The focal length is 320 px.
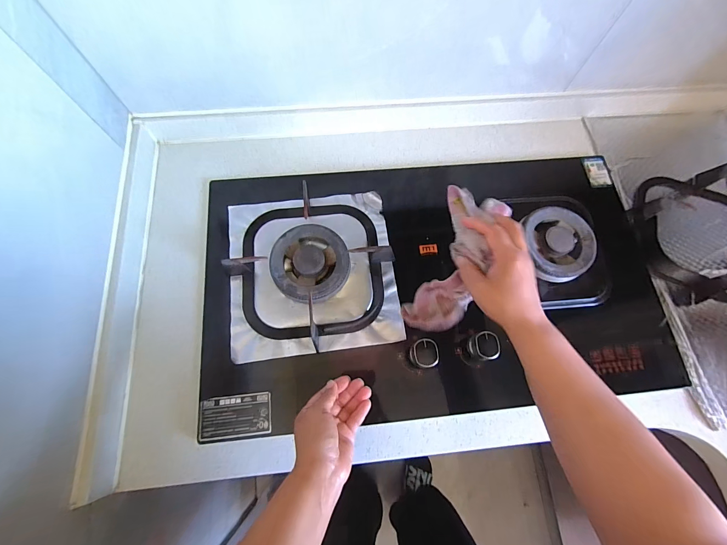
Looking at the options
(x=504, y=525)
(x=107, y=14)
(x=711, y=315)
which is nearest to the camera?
(x=107, y=14)

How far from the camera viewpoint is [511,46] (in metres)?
0.577

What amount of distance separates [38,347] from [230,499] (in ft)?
2.526

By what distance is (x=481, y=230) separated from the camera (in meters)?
0.388

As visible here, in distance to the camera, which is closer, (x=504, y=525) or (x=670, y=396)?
(x=670, y=396)

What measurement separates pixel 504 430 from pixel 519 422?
0.095 ft

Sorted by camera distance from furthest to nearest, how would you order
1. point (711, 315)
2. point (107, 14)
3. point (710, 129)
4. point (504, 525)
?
point (504, 525) > point (710, 129) > point (711, 315) > point (107, 14)

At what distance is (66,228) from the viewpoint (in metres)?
0.465

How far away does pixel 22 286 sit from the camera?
1.317ft

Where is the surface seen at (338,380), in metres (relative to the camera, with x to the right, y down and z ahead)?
(-0.036, 0.152, 0.456)

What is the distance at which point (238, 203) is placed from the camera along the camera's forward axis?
1.988 feet

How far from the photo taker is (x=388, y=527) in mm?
1094

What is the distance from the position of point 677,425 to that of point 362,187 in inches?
27.00

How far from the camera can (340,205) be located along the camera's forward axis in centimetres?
60.3

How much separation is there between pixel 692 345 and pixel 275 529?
75.5cm

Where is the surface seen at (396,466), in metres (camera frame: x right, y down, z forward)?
(0.135, 0.790, 1.322)

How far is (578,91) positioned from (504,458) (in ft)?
4.704

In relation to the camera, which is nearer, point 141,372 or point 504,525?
point 141,372

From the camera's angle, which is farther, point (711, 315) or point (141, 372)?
point (711, 315)

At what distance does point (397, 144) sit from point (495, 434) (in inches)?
22.31

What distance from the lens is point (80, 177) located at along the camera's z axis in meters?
0.480

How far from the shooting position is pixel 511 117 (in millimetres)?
714

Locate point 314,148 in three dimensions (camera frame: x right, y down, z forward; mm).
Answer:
(-100, -257, 670)
